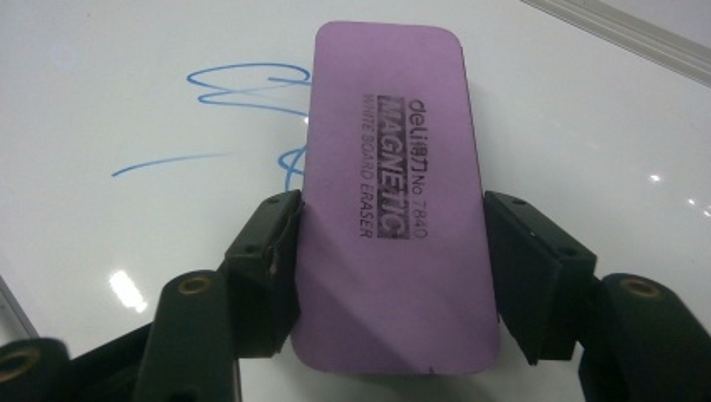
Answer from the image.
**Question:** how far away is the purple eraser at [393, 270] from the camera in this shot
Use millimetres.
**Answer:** It's 86 mm away.

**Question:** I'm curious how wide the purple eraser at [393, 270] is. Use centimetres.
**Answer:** Looks like 4.5 cm.

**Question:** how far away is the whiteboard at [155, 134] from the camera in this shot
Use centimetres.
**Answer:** 15.4 cm from the camera.

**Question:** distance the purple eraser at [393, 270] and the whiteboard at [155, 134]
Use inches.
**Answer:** That's roughly 4.9 in.

